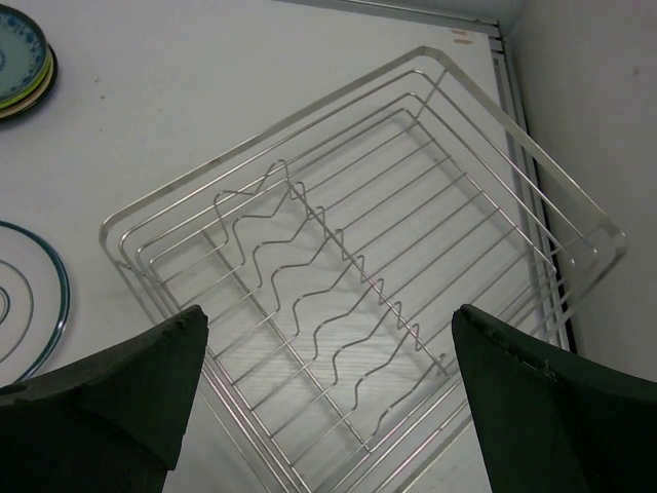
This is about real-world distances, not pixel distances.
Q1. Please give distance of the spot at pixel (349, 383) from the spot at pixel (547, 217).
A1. 0.334 metres.

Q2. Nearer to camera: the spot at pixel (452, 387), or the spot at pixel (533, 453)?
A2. The spot at pixel (533, 453).

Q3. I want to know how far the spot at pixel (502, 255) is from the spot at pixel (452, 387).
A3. 0.173 metres.

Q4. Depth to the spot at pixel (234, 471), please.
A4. 0.362 metres.

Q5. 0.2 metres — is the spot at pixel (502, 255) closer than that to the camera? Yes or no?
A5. No.

